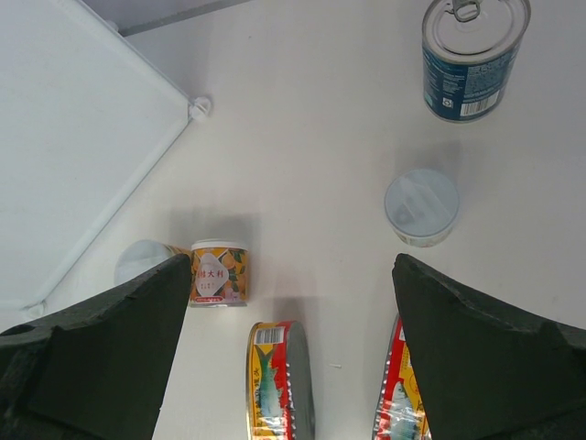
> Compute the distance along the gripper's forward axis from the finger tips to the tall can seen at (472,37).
0.237 m
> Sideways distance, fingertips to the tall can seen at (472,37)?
0.158 m right
